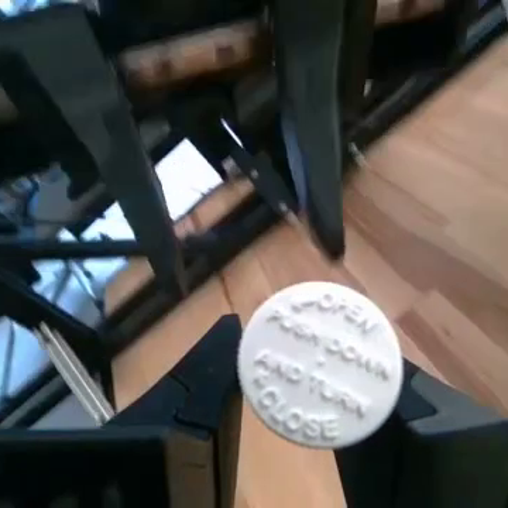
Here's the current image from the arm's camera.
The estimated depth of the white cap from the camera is 2.6 inches.
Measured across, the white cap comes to 0.9 inches.
